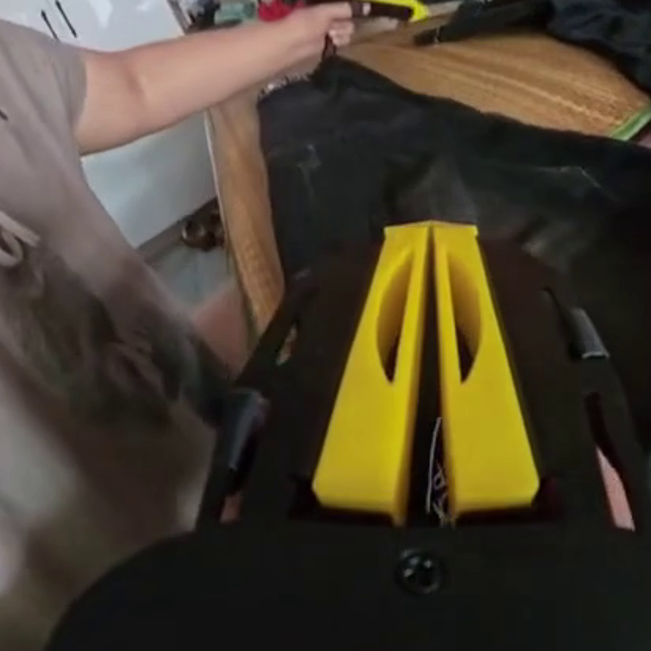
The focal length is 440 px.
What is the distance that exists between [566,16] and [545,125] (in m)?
0.28

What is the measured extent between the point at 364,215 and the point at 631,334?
27.6cm

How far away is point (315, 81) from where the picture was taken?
0.76 m

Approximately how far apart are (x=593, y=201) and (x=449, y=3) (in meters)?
0.71

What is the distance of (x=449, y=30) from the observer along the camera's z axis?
2.123ft

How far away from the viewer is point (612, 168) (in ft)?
1.05

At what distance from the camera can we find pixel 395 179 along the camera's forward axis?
450 millimetres

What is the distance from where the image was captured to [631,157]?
1.009ft

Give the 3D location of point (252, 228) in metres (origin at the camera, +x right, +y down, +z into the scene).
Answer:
(-0.091, -0.114, 0.536)

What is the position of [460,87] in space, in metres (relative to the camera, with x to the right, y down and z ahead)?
(0.184, -0.337, 0.554)

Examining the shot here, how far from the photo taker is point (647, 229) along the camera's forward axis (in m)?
0.27

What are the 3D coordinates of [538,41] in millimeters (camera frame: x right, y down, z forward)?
(315, -432, 537)

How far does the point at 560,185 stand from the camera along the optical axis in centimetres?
35.1

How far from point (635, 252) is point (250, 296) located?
35.7cm

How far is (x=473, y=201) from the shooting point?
382 millimetres

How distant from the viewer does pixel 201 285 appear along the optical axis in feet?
7.53
